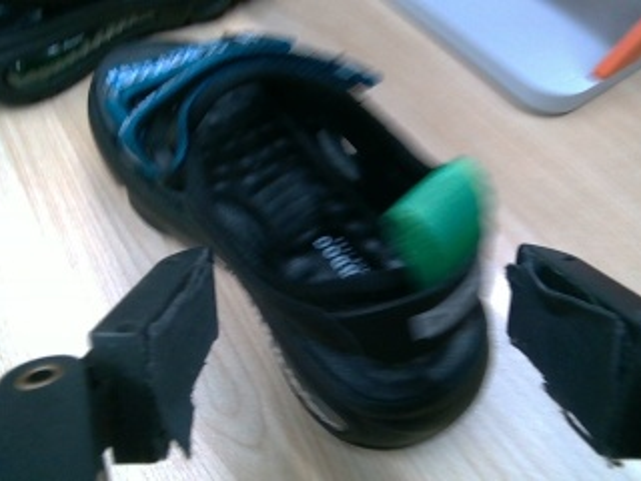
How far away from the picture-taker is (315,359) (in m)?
0.122

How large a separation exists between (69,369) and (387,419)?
0.282 ft

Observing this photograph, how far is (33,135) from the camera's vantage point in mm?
209

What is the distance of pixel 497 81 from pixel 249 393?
7.76 inches

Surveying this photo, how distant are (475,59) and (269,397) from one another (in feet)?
0.659

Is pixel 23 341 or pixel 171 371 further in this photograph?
pixel 23 341

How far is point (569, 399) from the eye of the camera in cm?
7.8

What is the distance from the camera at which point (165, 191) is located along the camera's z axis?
0.164 metres

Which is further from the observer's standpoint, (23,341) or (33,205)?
(33,205)

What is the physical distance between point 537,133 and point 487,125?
2.5 centimetres

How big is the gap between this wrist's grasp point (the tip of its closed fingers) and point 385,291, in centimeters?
0.8

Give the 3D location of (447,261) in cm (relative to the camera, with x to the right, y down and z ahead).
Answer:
(3.2, 0.5, 11.0)

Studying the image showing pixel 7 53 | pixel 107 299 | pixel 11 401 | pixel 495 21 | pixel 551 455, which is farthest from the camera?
pixel 495 21

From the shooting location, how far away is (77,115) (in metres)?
0.215

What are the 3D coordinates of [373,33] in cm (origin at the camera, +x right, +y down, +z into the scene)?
(3.1, -12.0, 25.0)

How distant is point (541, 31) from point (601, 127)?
2.51 inches

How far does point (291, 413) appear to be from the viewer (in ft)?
0.494

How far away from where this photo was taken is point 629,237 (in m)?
0.188

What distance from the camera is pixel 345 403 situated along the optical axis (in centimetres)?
12.1

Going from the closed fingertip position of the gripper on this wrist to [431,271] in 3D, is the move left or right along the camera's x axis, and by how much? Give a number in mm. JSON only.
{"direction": "right", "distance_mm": 18}

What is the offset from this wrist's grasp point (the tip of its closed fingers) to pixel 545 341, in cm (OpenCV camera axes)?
(3.4, 1.1, -2.8)

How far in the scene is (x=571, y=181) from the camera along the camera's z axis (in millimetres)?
202

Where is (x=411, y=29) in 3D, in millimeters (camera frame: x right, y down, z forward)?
(53, -123, 252)

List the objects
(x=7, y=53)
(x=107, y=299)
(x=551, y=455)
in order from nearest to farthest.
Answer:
(x=551, y=455), (x=107, y=299), (x=7, y=53)

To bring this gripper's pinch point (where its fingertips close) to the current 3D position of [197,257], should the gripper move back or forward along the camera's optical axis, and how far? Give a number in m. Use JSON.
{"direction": "back", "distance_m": 0.021}

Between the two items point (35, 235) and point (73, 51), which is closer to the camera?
point (35, 235)

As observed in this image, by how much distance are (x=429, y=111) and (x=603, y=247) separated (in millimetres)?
102
